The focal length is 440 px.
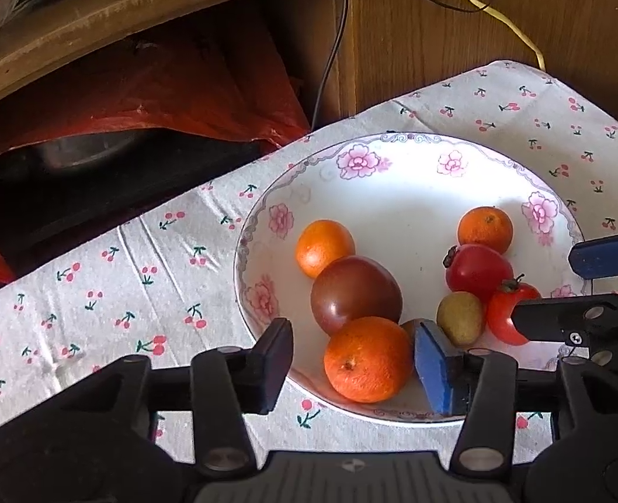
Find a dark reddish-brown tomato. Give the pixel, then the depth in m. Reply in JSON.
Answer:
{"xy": [356, 295], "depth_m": 0.186}

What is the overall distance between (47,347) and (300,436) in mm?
161

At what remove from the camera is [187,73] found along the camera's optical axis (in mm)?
350

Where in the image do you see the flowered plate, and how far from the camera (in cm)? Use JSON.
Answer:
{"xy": [396, 161], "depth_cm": 27.0}

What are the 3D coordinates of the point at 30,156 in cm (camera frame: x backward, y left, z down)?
(-32.7, 25.3, -8.0)

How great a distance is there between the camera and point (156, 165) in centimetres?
36.6

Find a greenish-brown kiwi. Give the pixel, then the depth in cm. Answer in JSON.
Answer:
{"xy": [459, 319], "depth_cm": 18.9}

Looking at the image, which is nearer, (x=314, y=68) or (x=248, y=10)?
(x=314, y=68)

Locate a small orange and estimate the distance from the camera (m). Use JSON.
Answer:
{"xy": [325, 247], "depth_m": 0.220}

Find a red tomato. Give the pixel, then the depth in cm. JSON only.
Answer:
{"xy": [477, 272], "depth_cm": 19.9}

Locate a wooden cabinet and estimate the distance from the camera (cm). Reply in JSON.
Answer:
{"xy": [447, 41], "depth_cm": 33.2}

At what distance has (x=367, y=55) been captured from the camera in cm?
32.2

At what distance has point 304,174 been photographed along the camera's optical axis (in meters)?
0.259

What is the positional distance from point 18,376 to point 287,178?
0.208 meters

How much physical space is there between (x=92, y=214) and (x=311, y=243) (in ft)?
0.737

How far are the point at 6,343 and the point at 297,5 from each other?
15.39 inches

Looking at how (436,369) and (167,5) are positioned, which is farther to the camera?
(167,5)

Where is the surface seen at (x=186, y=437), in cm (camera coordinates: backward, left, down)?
(-19.3, 6.1, 9.0)

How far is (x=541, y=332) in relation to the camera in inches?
6.02

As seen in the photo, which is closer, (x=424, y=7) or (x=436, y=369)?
(x=436, y=369)

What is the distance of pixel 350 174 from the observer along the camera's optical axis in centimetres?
26.9

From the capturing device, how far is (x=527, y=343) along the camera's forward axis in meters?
0.186

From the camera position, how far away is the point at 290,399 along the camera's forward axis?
0.204m
